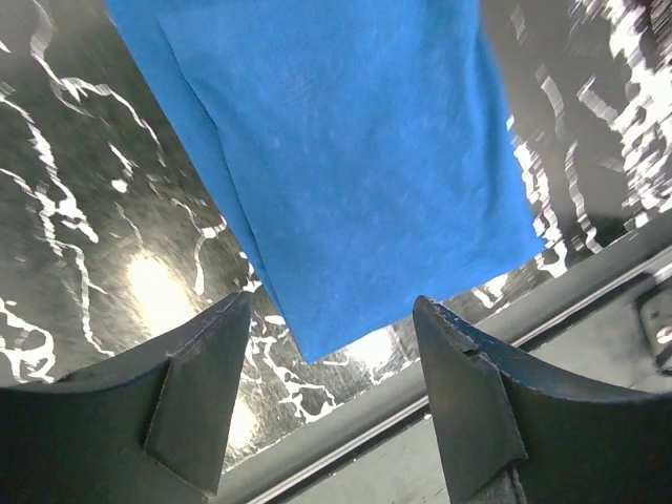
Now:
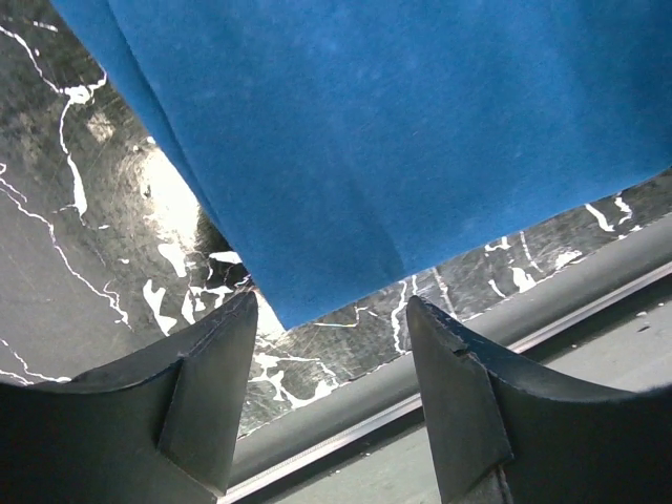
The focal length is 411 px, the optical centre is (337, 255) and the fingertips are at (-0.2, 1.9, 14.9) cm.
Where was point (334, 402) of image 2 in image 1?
[332, 421]
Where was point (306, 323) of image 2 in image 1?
[318, 361]
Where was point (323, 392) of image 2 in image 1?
[326, 410]
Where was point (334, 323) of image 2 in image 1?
[334, 362]
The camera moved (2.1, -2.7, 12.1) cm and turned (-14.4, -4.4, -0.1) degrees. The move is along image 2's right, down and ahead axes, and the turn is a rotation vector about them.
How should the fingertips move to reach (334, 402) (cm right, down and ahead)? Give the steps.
In image 1: (332, 421)
Lens distortion: small
Corrected for the turn = (332, 421) rotated by (14.4, 4.4, 0.1) degrees = (363, 310)
Parallax in y = 310 - 402 = -92 px
Pixels from centre = 310 - 255 = 55 px
Depth = (focal length × move down - pixels from centre × move ahead) / parallax = (411 × (-2.7) - 55 × 12.1) / (-92) = (-1109.7 - 665.5) / (-92) = -1775.2 / (-92) = 19.3 cm
Right of the camera = (x - centre x) × depth / focal length = (334 - 337) × 19.3 / 411 = -0.1 cm
Down from the camera = (y - centre y) × depth / focal length = (402 - 255) × 19.3 / 411 = 6.9 cm
From the fingertips = (right, down, depth) - fingertips = (-0.1, 6.9, 19.3) - (-0.2, 1.9, 14.9) = (0.1, 5.0, 4.4) cm
Between the fingers? no
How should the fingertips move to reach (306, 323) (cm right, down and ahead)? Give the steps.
In image 1: (318, 361)
Lens distortion: small
Corrected for the turn = (318, 361) rotated by (14.4, 4.4, 0.1) degrees = (350, 255)
Parallax in y = 255 - 323 = -68 px
Pixels from centre = 255 - 255 = 0 px
Depth = (focal length × move down - pixels from centre × move ahead) / parallax = (411 × (-2.7) - 0 × 12.1) / (-68) = (-1109.7 - 0) / (-68) = -1109.7 / (-68) = 16.3 cm
Right of the camera = (x - centre x) × depth / focal length = (306 - 337) × 16.3 / 411 = -1.2 cm
Down from the camera = (y - centre y) × depth / focal length = (323 - 255) × 16.3 / 411 = 2.7 cm
From the fingertips = (right, down, depth) - fingertips = (-1.2, 2.7, 16.3) - (-0.2, 1.9, 14.9) = (-1.0, 0.8, 1.4) cm
Between the fingers? maybe
